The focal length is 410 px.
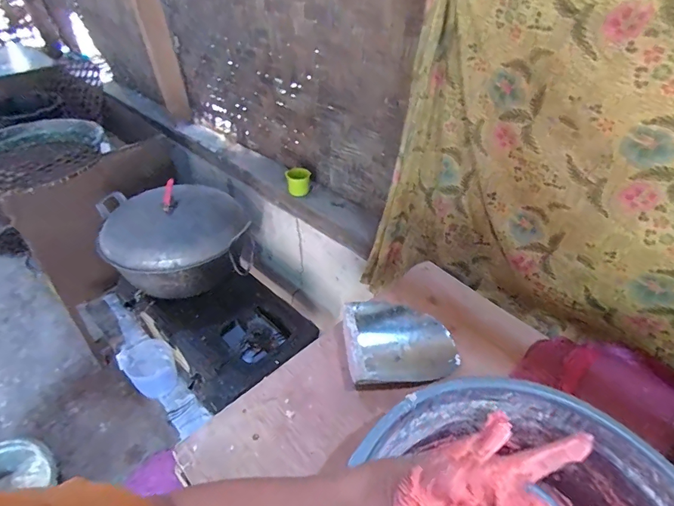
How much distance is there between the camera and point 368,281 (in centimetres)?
121.3

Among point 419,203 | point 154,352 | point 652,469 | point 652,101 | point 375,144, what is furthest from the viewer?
point 154,352

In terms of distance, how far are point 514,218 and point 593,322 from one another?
266 millimetres

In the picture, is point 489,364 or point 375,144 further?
point 375,144

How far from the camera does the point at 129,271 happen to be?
48.35 inches

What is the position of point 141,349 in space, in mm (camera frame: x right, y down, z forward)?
(-633, 313, 1309)

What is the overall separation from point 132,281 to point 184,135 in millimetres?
926

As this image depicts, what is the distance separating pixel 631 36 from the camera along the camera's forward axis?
549 mm

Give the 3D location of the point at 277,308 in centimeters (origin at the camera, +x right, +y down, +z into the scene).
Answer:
(-23.1, 21.5, 156.2)

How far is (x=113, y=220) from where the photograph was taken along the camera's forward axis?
136.1cm

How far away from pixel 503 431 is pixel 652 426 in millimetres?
556

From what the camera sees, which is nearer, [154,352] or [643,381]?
[643,381]

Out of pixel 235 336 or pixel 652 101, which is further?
pixel 235 336

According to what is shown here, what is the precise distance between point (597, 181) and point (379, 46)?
1.983 feet

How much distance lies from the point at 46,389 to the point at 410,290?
187.7cm

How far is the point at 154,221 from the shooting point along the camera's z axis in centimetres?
130.2

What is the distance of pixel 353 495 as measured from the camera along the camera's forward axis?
35.0 cm

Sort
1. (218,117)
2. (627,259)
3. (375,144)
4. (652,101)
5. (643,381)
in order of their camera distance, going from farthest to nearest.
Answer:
(218,117)
(375,144)
(643,381)
(627,259)
(652,101)

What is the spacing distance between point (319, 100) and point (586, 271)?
33.27 inches

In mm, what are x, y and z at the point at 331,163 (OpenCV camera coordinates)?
(-17, -291, 1324)

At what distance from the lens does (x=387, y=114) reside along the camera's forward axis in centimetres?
108.3

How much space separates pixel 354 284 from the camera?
137.4 centimetres

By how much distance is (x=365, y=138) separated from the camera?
1.200 metres
